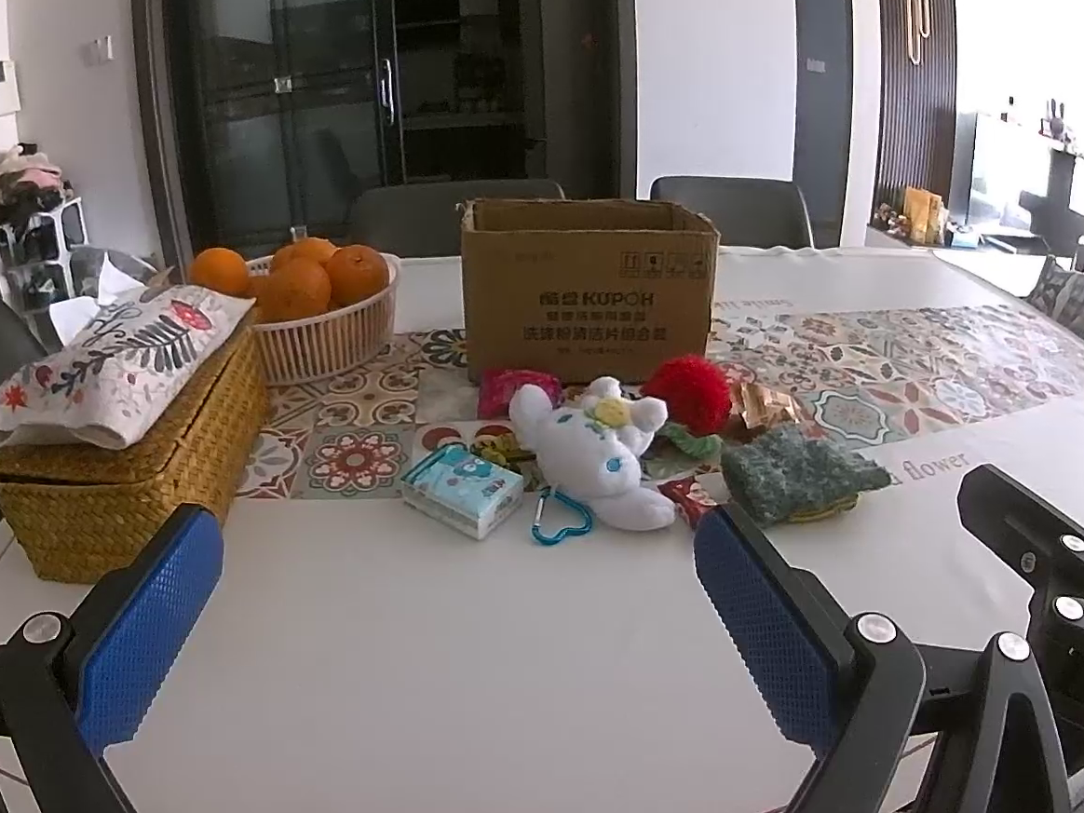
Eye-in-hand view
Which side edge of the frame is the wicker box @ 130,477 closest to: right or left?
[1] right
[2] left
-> 2
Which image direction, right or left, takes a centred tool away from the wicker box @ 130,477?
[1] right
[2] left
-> 1
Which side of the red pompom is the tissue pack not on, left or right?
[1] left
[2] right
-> 2
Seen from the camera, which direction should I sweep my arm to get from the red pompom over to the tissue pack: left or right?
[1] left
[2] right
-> 1
